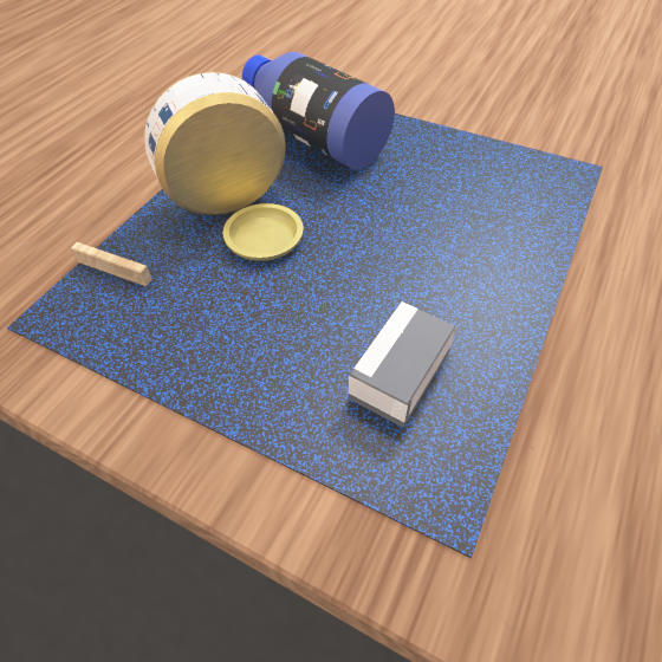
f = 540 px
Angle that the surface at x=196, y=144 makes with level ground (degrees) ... 90°
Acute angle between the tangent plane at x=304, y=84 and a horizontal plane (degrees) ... 33°
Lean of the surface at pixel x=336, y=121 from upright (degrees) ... 31°
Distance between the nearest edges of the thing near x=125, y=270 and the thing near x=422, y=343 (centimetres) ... 14.7 cm
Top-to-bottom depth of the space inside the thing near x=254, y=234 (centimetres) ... 0.6 cm
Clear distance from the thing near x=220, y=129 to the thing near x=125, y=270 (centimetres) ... 4.9 cm
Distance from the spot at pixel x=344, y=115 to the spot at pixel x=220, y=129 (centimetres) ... 8.9 cm
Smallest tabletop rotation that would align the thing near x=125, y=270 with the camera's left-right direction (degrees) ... 24°
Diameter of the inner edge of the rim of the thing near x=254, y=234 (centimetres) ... 4.4 cm
